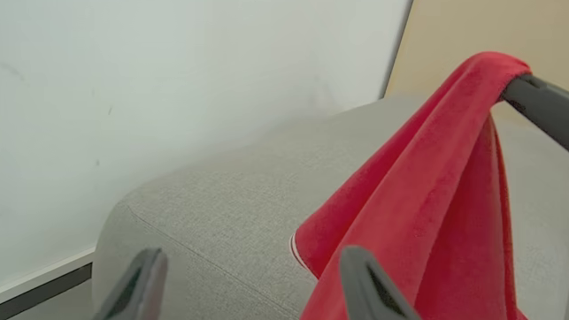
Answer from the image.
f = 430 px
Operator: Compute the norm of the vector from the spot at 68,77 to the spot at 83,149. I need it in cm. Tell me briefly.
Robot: Somewhere around 12.9 cm.
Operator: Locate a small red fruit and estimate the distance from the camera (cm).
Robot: I can't answer that: there isn't a small red fruit in the photo.
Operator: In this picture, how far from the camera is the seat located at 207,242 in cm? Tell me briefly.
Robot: Depth: 48.9 cm.
